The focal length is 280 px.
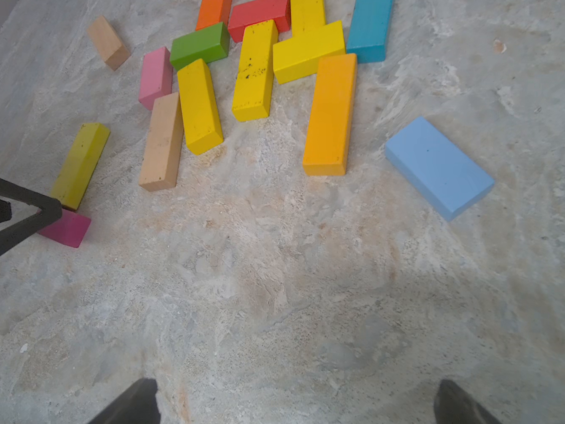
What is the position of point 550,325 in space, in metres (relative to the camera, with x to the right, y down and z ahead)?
(0.135, 0.053, 0.135)

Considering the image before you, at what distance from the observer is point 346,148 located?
20.3 cm

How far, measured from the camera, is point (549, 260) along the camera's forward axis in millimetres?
145

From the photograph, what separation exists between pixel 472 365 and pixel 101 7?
60.4 centimetres

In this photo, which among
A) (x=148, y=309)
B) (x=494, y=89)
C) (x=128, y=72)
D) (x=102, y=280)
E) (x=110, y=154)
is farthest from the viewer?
(x=128, y=72)

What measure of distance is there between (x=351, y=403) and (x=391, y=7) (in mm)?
271

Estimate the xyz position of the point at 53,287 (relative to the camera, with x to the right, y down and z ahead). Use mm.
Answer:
(-215, 67, 272)

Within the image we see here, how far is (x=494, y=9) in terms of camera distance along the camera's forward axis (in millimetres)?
211

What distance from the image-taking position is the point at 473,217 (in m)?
0.166

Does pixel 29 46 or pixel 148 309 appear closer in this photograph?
pixel 148 309

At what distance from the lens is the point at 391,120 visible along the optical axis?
20.9 centimetres

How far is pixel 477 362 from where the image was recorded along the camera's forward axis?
140 mm

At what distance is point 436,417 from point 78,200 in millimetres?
342

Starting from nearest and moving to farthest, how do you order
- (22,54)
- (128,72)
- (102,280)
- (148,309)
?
1. (148,309)
2. (102,280)
3. (128,72)
4. (22,54)

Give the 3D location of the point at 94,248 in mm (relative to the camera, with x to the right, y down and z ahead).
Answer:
(-177, 33, 273)

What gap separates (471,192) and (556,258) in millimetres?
53

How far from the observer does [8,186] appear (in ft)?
0.726

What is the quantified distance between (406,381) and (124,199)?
27.5 cm

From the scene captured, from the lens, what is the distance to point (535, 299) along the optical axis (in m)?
0.141

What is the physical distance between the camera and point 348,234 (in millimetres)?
190

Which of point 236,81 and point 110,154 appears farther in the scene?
point 110,154

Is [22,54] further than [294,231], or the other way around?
[22,54]

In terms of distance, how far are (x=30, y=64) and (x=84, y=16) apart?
113mm
